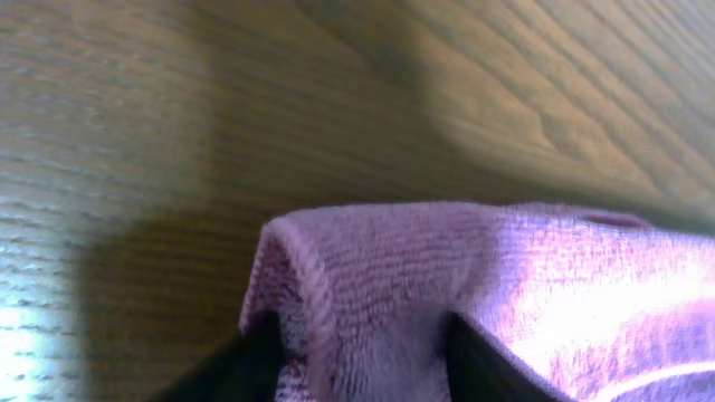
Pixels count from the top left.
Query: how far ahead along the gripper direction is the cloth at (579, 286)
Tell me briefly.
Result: Along the tool axis, the cloth at (579, 286) sits beyond the tool tip by 3.3 cm.
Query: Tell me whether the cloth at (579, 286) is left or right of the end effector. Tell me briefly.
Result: Horizontally, the cloth at (579, 286) is offset from the gripper to the right.
